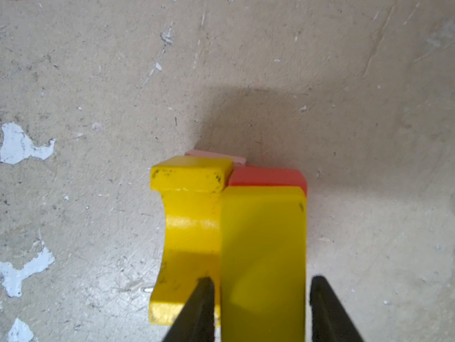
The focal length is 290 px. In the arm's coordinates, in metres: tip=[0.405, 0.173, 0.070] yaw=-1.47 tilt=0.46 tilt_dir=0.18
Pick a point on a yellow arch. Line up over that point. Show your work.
Yellow arch: at (190, 231)
Where the gripper would land: (257, 295)
Offset right in the image ≈ -0.030 m
Offset up in the image ≈ 0.010 m
Image right, in the arm's axes = (cos(yaw), sin(yaw)) = (cos(-1.47), sin(-1.47)) = (0.101, -0.995)
Image up, in the arm's axes = (-sin(yaw), cos(yaw)) = (0.995, 0.101)
Move = offset right × image right + offset up × image up = -0.030 × (0.101, -0.995) + 0.010 × (0.995, 0.101) = (0.007, 0.031) m
Target = tip + move = (0.405, 0.173) + (0.007, 0.031) = (0.412, 0.204) m
Distance to move = √(0.007² + 0.031²) = 0.032 m
Already lined up (within 0.02 m)? 0.032 ≥ 0.02, so no
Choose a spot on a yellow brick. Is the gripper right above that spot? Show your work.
Yellow brick: at (261, 253)
Where the gripper would land: (257, 295)
Offset right in the image ≈ 0.002 m
Offset up in the image ≈ 0.015 m
Image right, in the arm's axes = (cos(yaw), sin(yaw)) = (cos(-1.47), sin(-1.47)) = (0.101, -0.995)
Image up, in the arm's axes = (-sin(yaw), cos(yaw)) = (0.995, 0.101)
Move = offset right × image right + offset up × image up = 0.002 × (0.101, -0.995) + 0.015 × (0.995, 0.101) = (0.015, 0.000) m
Target = tip + move = (0.405, 0.173) + (0.015, 0.000) = (0.420, 0.173) m
Distance to move = √(0.015² + 0.000²) = 0.015 m
Lined up (within 0.02 m)? 0.015 < 0.02, so yes
